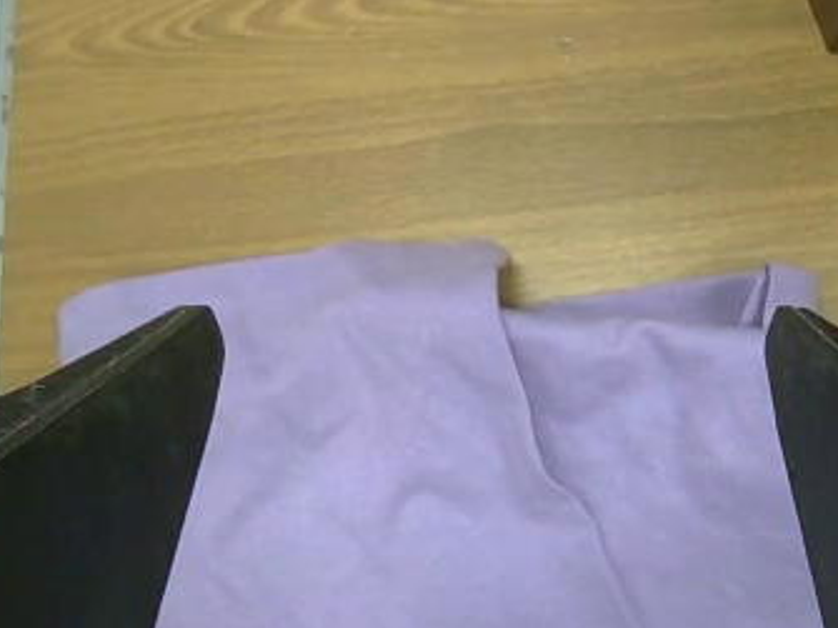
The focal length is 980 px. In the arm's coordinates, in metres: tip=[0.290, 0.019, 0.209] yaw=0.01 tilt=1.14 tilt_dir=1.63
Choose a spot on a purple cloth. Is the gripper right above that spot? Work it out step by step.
Purple cloth: at (489, 559)
Where the gripper would land: (569, 406)
Gap right in the image ≈ -0.027 m
Gap up in the image ≈ -0.047 m
Image right, in the arm's axes = (cos(yaw), sin(yaw)) = (cos(0.01), sin(0.01)) = (1.000, 0.010)
Image up, in the arm's axes = (-sin(yaw), cos(yaw)) = (-0.010, 1.000)
Move = gap right × image right + gap up × image up = -0.027 × (1.000, 0.010) + (-0.047) × (-0.010, 1.000) = (-0.027, -0.047) m
New position = tip + move = (0.290, 0.019) + (-0.027, -0.047) = (0.263, -0.028) m
Length of the move = √((-0.027)² + (-0.047)²) = 0.054 m
Lined up (within 0.02 m)? 0.054 ≥ 0.02, so no
